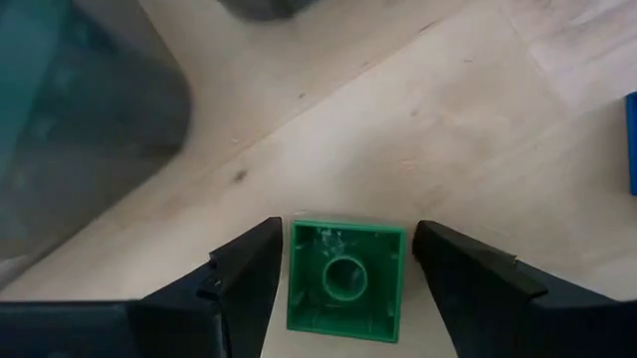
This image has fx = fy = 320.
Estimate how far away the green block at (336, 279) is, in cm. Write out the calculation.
Physical span ≈ 3.3 cm
Edges: (290, 276), (402, 285)
Span in the image = √((402 - 290)² + (285 - 276)²) = 112 px
Depth = focal length × physical span / span in the image = 320 × 3.3 / 112 = 9.4 cm
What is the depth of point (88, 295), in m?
0.12
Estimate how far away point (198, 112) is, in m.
0.12
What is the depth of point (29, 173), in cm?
8.2
